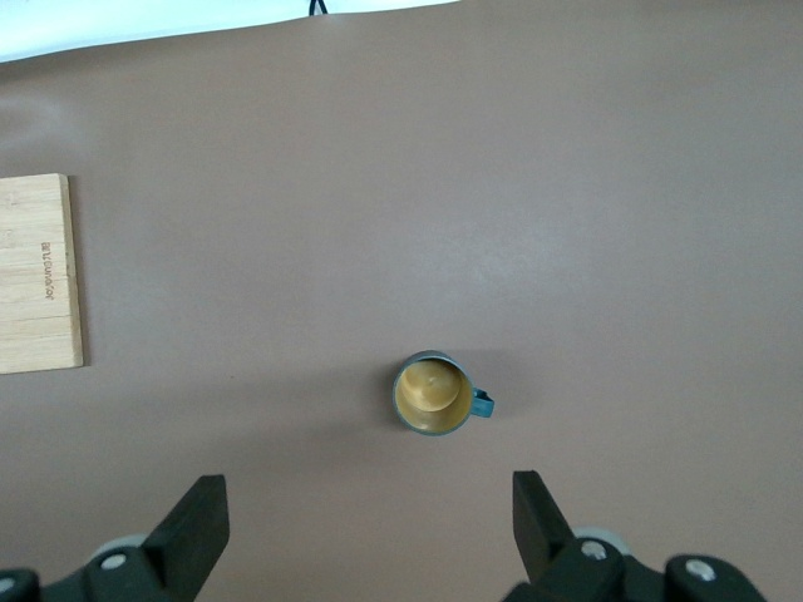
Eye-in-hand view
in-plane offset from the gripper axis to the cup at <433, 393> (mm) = right: 49 and down: 95
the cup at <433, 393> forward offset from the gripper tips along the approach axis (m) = 0.406
